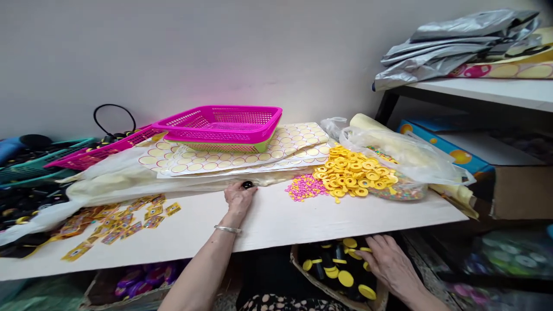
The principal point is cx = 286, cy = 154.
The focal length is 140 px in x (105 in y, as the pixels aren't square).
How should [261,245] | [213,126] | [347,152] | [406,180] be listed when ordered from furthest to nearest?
[213,126] → [347,152] → [406,180] → [261,245]

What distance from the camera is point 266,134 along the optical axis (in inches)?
15.52

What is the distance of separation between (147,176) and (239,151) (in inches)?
12.22

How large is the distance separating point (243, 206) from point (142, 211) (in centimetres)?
38.5

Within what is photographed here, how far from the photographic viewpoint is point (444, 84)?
0.337 m

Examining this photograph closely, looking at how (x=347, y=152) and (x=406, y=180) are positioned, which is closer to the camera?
(x=406, y=180)

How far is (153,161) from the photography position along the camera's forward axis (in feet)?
1.411

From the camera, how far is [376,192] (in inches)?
14.57

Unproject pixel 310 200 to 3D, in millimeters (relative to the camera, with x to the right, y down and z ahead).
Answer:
(69, 176, 396)

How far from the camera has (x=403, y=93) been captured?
19.06 inches

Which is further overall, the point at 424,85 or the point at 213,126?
the point at 213,126

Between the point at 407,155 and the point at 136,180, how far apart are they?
0.869 meters

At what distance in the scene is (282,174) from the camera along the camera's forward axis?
46.8 centimetres

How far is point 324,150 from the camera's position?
0.469m

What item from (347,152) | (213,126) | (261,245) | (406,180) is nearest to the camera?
(261,245)

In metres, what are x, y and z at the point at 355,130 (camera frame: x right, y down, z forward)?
(0.251, -0.115, 0.503)

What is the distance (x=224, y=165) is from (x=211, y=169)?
41mm

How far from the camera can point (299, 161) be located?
450 mm

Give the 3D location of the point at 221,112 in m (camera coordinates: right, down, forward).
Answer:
(-0.269, -0.230, 0.571)

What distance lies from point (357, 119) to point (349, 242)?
0.593 meters

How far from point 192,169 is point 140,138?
0.316 meters

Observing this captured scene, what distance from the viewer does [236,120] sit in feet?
1.896
